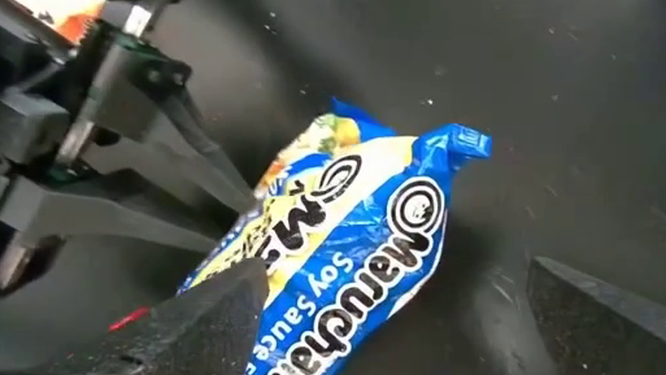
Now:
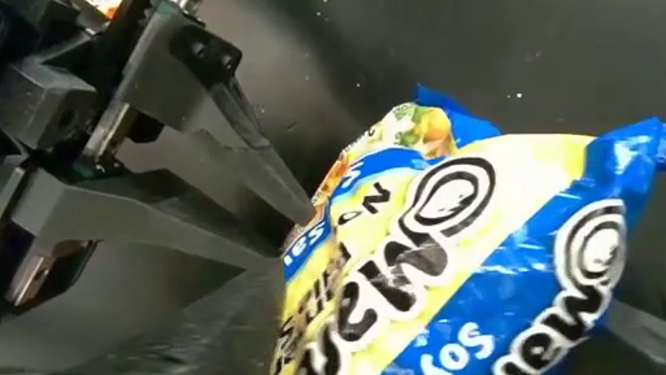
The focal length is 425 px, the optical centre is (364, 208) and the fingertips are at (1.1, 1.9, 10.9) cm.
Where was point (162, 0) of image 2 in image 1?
[120, 33]
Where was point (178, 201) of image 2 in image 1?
[141, 198]
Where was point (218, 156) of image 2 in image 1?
[174, 163]
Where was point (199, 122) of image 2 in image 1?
[156, 135]
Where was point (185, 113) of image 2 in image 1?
[143, 128]
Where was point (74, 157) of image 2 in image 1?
[49, 164]
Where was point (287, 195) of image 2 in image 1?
[233, 192]
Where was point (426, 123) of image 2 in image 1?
[341, 131]
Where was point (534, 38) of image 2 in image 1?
[442, 53]
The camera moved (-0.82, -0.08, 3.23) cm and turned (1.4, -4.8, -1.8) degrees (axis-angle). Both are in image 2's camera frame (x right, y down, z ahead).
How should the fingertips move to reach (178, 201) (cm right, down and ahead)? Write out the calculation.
Match in image 1: (141, 198)
Lens distortion: small
With the camera's turn undone = (141, 198) rotated by (-1.4, 4.8, 1.8) degrees = (185, 202)
Parallax in x = 185 − 178 = 7 px, too small to triangulate
Depth ≈ 15.1 cm
Right of the camera = (x − centre x) × depth / focal length = (178 − 364) × 15.1 / 425 = -6.6 cm
Down from the camera = (y − centre y) × depth / focal length = (201 − 208) × 15.1 / 425 = -0.2 cm
From the fingertips = (right, down, depth) − fingertips = (-6.6, -0.2, 15.1) − (1.1, 1.9, 10.9) = (-7.7, -2.1, 4.2) cm
Between the fingers? no
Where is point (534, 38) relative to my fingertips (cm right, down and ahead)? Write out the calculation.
Match in image 1: (442, 53)
Lens distortion: small
With the camera's turn undone = (442, 53) rotated by (-1.4, 4.8, 1.8) degrees = (483, 65)
Parallax in x = 483 − 534 = -51 px
Pixels from centre = 483 − 364 = 119 px
Depth = (focal length × move right − pixels from centre × move ahead) / parallax = (425 × (-0.82) − 119 × 3.23) / (-51) = (-348.5 − 384.37) / (-51) = -732.87 / (-51) = 14.4 cm
Right of the camera = (x − centre x) × depth / focal length = (534 − 364) × 14.4 / 425 = 5.8 cm
Down from the camera = (y − centre y) × depth / focal length = (38 − 208) × 14.4 / 425 = -5.8 cm
From the fingertips = (right, down, depth) − fingertips = (5.8, -5.8, 14.4) − (1.1, 1.9, 10.9) = (4.7, -7.7, 3.5) cm
Between the fingers? no
